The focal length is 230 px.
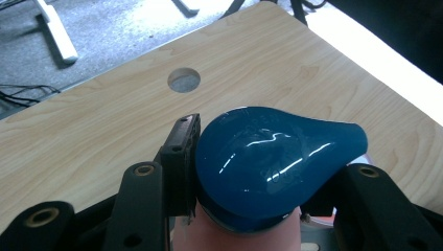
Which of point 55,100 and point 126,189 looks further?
point 55,100

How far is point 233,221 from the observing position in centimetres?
7.6

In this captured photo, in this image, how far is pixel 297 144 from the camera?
74 millimetres

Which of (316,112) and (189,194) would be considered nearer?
(189,194)

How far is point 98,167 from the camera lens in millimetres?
276

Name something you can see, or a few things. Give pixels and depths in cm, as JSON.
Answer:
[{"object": "glossy blue lid", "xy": [272, 161], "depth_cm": 7.0}, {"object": "wooden table", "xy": [95, 130], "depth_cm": 30.1}]

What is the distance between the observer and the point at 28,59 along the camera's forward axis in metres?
1.186

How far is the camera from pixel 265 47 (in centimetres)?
38.3

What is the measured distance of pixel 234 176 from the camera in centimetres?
6.8

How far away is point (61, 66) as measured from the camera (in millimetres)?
1163

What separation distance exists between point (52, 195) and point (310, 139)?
0.986 ft

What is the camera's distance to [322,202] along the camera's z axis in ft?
0.263

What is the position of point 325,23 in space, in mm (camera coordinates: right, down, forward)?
(531, -523, 1152)

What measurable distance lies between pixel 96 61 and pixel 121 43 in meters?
0.170

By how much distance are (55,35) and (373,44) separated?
5.356 ft

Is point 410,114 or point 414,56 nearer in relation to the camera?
point 410,114

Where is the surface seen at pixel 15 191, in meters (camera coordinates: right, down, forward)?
(-0.238, 0.075, 0.261)

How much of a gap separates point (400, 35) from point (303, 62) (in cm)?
95.3
